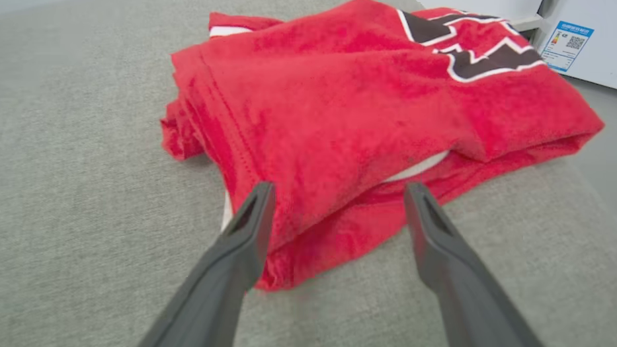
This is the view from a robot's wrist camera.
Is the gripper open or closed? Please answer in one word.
Open
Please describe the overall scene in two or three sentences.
A red cloth item with a black, white and grey pattern near one end lies loosely bunched on a grey, fabric-like surface. Two dark gripper fingers extend into view from the bottom of the image. Part of a white object bearing a blue and white label with a square code is visible in the upper right corner.
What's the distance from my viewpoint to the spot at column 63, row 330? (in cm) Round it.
14
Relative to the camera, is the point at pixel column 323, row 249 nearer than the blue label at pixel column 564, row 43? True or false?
True
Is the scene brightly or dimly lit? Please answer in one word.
Brightly
